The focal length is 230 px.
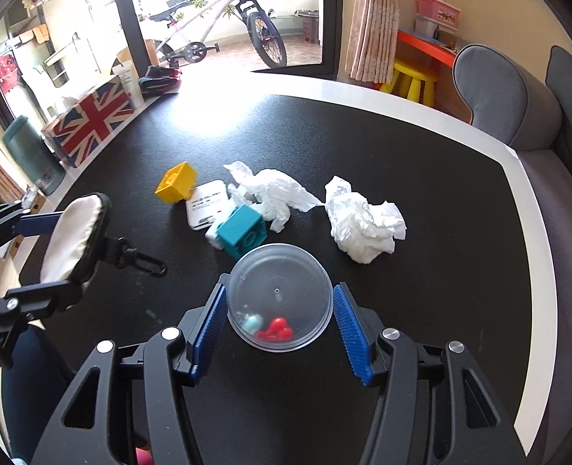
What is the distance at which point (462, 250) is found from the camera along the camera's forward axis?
0.178 meters

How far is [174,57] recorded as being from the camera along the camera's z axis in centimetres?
104.6

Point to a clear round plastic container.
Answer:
[279,281]

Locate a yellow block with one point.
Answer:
(177, 184)

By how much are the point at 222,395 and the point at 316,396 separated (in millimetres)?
64

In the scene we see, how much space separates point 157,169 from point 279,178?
0.542ft

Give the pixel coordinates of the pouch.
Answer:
(70, 243)

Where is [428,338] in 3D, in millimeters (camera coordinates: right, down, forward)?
(110, 81, 142)

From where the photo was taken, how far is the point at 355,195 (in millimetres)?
173

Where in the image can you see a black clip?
(142, 264)

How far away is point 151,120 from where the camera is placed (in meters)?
0.319

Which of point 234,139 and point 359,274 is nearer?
point 359,274

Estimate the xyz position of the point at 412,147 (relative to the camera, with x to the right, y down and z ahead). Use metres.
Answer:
(0.161, -0.108, 0.253)

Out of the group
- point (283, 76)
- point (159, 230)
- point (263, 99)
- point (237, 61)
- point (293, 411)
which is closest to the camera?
point (293, 411)

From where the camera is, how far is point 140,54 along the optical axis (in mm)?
768

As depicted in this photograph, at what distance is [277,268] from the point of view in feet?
0.368

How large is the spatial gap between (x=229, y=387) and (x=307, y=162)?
0.715ft

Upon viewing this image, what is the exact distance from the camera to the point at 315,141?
257mm

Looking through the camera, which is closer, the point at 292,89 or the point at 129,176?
the point at 129,176

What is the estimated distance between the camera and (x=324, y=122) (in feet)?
0.915

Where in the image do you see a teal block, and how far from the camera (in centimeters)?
[243, 232], 15.9 centimeters

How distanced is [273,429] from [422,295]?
0.491 feet
